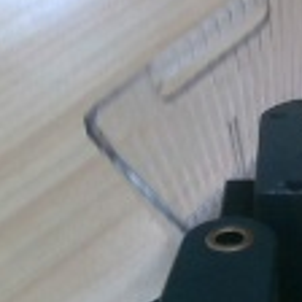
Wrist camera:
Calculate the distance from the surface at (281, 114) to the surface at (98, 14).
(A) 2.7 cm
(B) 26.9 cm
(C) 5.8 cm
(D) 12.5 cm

B

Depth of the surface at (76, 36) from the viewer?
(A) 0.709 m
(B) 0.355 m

B

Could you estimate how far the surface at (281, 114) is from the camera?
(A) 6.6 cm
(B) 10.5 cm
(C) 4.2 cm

B

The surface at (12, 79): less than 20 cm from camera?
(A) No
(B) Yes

A

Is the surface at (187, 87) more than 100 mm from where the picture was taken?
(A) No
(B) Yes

B

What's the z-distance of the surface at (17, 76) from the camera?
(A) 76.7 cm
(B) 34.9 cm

B

